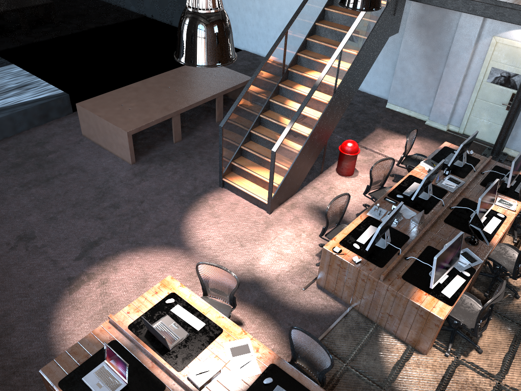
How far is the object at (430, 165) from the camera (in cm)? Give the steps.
Edge pixels: (419, 164), (438, 164)
Actual span ≈ 34.7 cm
Span in the image = 438 − 419 = 19 px
Focal length ≈ 450 px
Distance = focal length × actual span ÷ span in the image = 450 × 34.7 ÷ 19 = 821.8 cm
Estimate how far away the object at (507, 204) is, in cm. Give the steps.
Edge pixels: (496, 199), (517, 206)
Actual span ≈ 34.9 cm
Span in the image = √((517 − 496)² + (206 − 199)²) = 22 px
Distance = focal length × actual span ÷ span in the image = 450 × 34.9 ÷ 22 = 713.9 cm
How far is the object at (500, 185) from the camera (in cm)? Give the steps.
Edge pixels: (485, 188), (506, 183)
Actual span ≈ 35.3 cm
Span in the image = √((506 − 485)² + (188 − 183)²) = 22 px
Distance = focal length × actual span ÷ span in the image = 450 × 35.3 ÷ 22 = 722.0 cm
